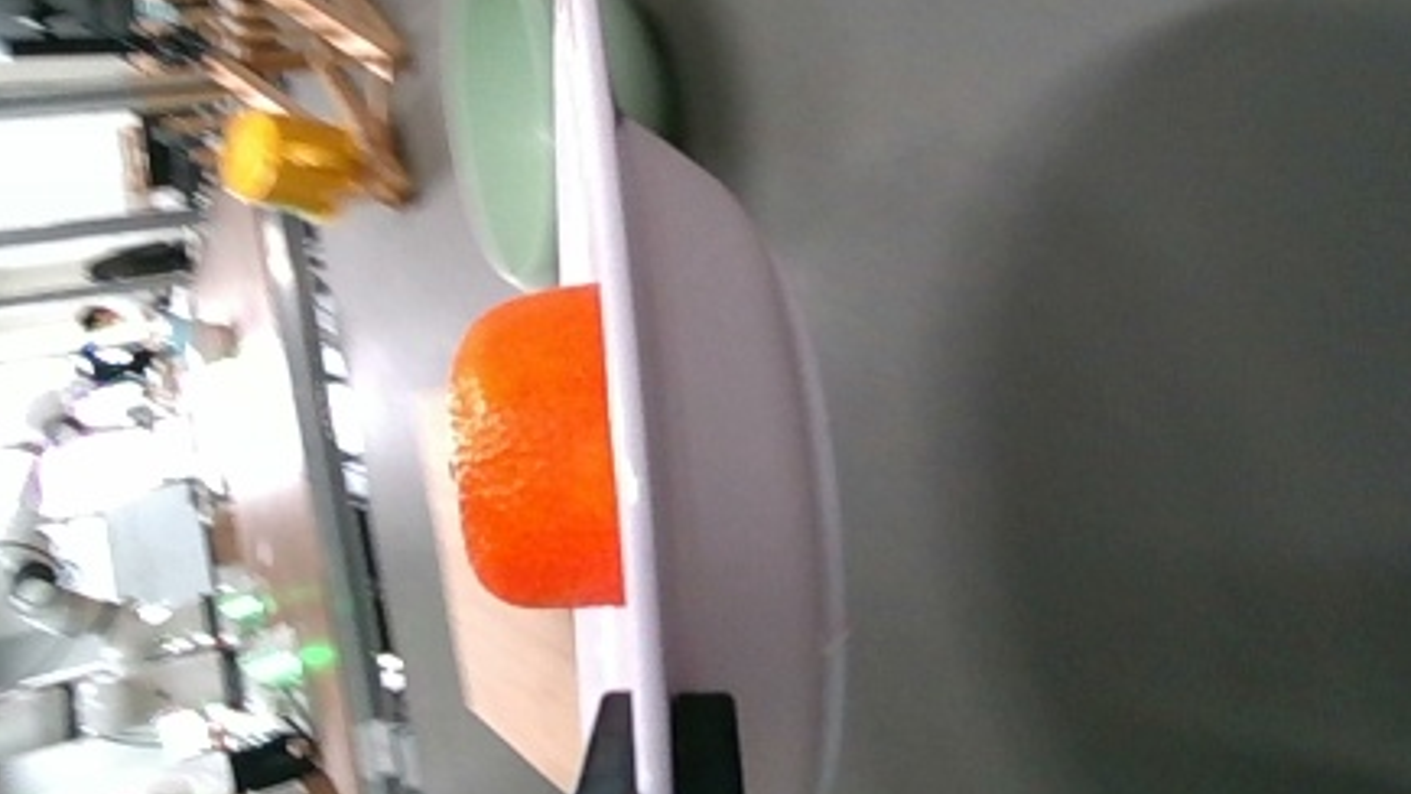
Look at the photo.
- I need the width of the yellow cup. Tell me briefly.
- The yellow cup measures 6.5 cm across.
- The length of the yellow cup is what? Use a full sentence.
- From one end to the other, the yellow cup is roughly 10.3 cm.
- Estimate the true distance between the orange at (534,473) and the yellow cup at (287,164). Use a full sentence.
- The vector from the orange at (534,473) to the yellow cup at (287,164) has a length of 76.1 cm.
